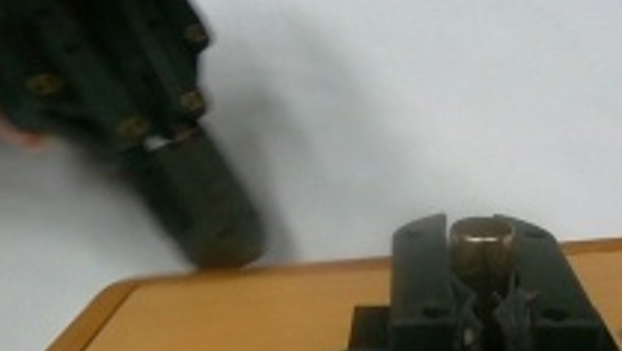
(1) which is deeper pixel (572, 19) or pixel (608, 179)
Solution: pixel (572, 19)
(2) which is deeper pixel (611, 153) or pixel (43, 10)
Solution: pixel (611, 153)
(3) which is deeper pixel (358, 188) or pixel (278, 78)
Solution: pixel (278, 78)
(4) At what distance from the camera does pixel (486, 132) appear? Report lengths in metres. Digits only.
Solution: 0.251
